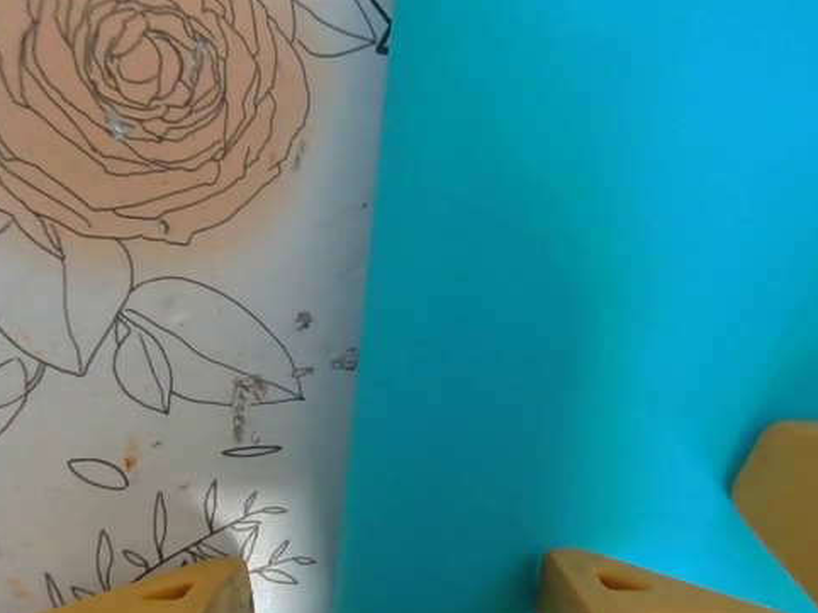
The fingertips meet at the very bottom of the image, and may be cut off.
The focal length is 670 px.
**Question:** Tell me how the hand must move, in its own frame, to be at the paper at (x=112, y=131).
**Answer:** 3.1 centimetres left, 6.1 centimetres up and 0.5 centimetres forward, gripper frame.

